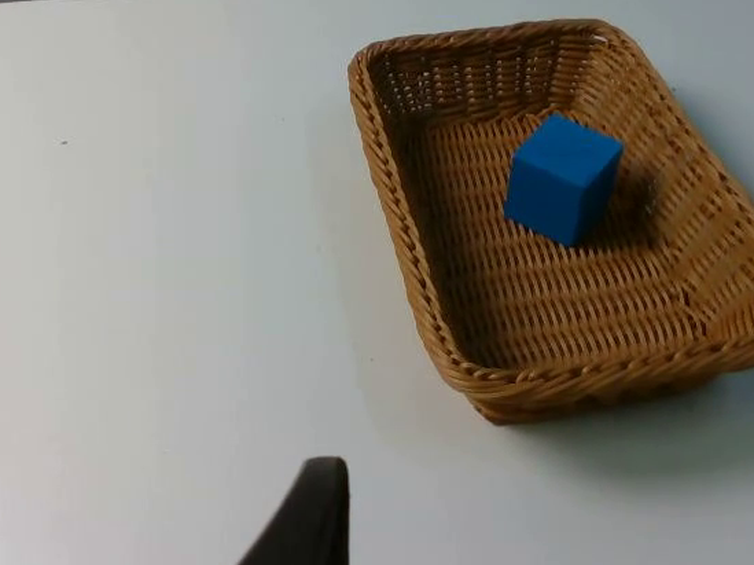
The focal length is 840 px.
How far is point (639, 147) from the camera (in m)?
0.550
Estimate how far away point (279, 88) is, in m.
0.656
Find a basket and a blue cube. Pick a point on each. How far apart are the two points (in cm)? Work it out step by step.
Basket: at (386, 202), depth: about 47.9 cm
Blue cube: at (563, 178), depth: about 48.9 cm
Offset in the image plane: about 10.4 cm
Depth offset = 48.9 - 47.9 = 1.0 cm
Total distance = sqrt(offset in the image plane^2 + depth offset^2) = sqrt(10.4^2 + 1.0^2) = 10.4 cm
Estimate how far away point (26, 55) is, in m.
0.688
